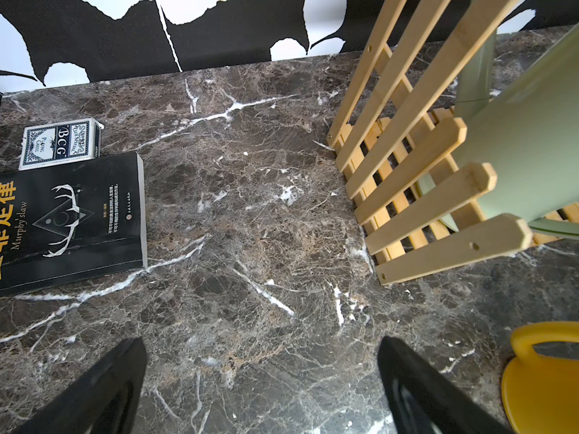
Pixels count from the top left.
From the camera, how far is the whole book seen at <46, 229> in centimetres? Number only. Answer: 25.3
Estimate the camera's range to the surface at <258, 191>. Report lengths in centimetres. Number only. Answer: 33.0
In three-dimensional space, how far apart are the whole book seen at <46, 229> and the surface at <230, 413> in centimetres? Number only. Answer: 28.2
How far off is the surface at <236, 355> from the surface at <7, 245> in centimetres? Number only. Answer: 28.5
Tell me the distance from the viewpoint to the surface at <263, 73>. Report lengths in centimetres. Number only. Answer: 40.8
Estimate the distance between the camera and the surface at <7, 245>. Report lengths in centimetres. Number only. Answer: 24.0
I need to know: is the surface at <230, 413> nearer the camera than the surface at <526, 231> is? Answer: No
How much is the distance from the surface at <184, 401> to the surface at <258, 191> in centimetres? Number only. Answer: 23.4
